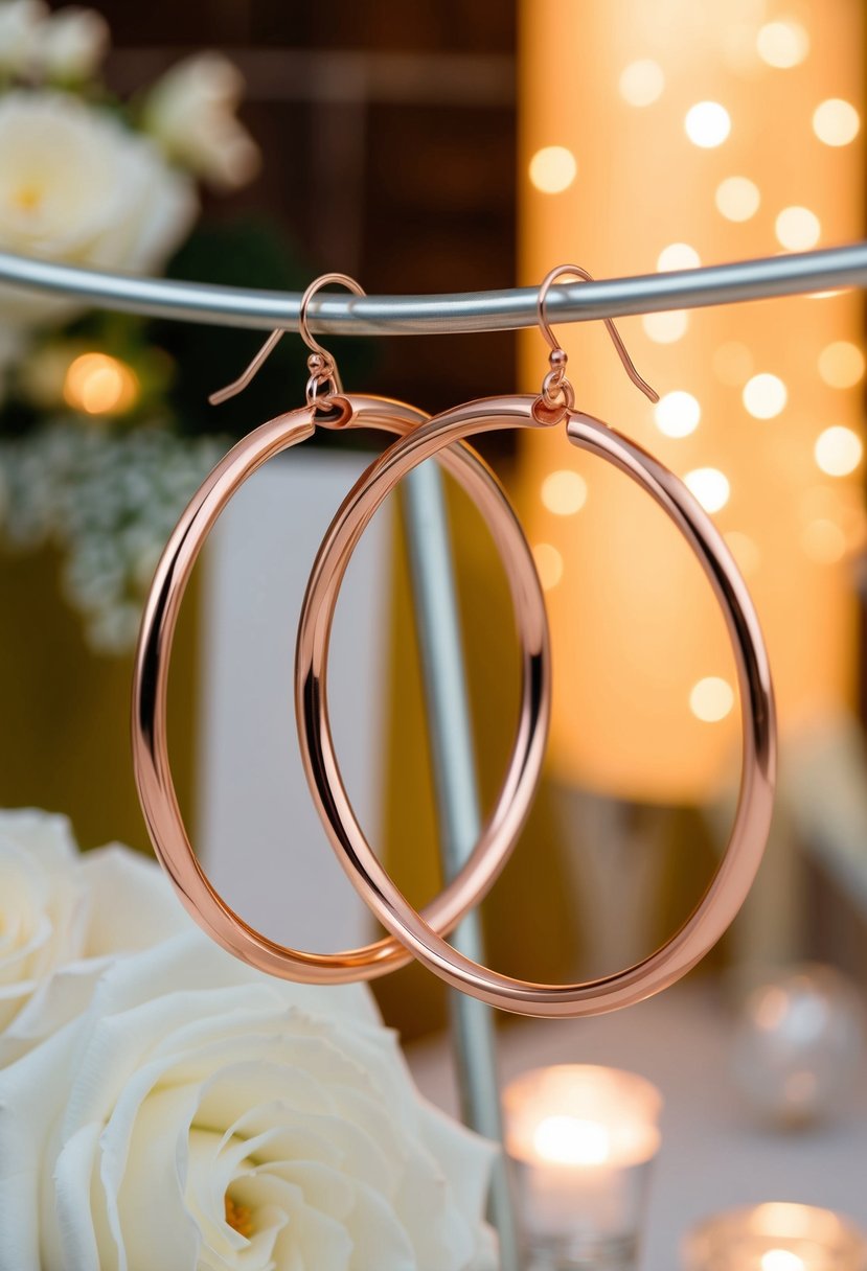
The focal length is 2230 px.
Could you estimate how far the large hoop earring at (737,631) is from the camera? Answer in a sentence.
I'd estimate 0.21 meters.
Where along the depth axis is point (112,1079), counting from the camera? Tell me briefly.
Looks like 0.23 meters.
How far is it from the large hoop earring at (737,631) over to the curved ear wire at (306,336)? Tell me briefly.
Approximately 0.05 meters.
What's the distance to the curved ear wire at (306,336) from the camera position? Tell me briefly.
Around 0.22 meters.
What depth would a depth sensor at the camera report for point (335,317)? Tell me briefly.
Roughly 0.22 meters.
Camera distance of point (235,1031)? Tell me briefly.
Roughly 0.23 meters.
